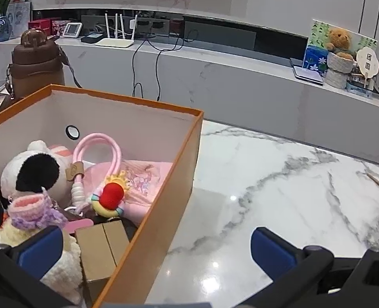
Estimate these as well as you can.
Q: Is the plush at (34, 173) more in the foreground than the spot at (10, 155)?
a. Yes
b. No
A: a
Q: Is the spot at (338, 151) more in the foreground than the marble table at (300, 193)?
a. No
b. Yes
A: a
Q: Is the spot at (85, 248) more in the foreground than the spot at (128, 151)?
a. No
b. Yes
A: b
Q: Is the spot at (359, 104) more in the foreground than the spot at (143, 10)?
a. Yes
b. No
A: a
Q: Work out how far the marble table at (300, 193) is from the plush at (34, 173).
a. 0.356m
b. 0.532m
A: a
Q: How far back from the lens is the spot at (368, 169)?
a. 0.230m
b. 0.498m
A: b
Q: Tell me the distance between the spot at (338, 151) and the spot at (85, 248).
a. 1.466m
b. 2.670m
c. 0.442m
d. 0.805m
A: a
